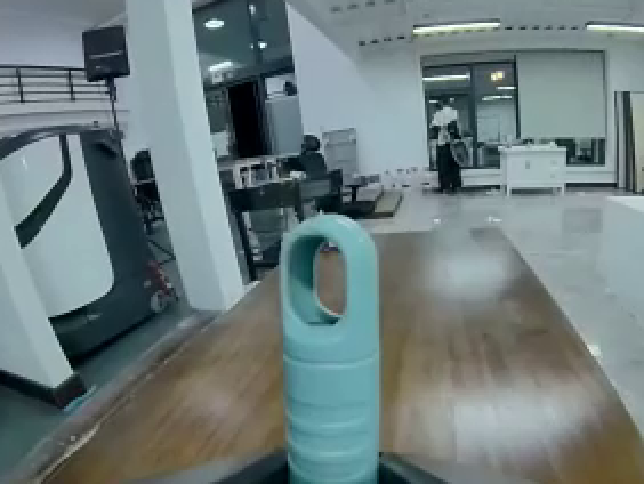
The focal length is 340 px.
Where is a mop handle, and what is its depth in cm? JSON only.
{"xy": [329, 352], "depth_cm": 8.4}
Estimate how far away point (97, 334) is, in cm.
139.1
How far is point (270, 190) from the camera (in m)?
2.06
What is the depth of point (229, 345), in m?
0.54
